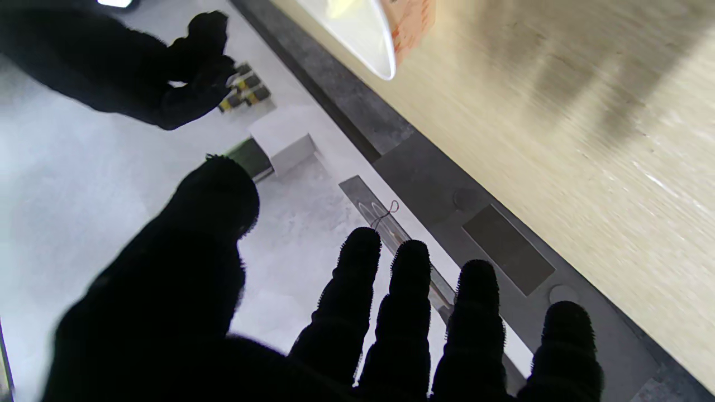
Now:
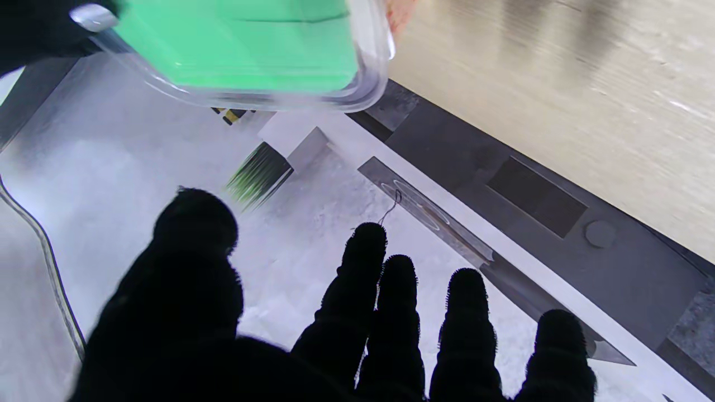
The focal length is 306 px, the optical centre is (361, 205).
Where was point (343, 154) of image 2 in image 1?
[327, 167]
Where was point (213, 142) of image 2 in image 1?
[201, 126]
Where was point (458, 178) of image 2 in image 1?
[435, 215]
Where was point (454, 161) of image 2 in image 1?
[435, 197]
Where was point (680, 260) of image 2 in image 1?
[635, 341]
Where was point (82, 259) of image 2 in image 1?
[29, 215]
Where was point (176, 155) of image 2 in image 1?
[159, 131]
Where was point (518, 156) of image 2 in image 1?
[498, 206]
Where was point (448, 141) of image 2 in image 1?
[433, 177]
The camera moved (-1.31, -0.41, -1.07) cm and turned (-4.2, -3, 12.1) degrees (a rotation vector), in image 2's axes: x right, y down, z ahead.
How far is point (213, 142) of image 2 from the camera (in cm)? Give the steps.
In image 1: (201, 126)
Lens distortion: small
Corrected for the turn = (201, 126) rotated by (4.2, 3, -12.1) degrees = (203, 138)
Shift in x = 203 - 213 = -10 px
Pixels from centre = 203 - 361 = -158 px
Depth = (focal length · move right - pixels from centre · move ahead) / shift = (306 · (-1.31) - (-158) · (-1.07)) / (-10) = (-400.86 - 169.06) / (-10) = -569.92 / (-10) = 57.0 cm
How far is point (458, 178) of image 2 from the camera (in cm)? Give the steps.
In image 1: (435, 215)
Lens distortion: small
Corrected for the turn = (435, 215) rotated by (4.2, 3, -12.1) degrees = (450, 175)
Shift in x = 450 - 458 = -8 px, too small to triangulate
Depth by eye ≈ 44.9 cm
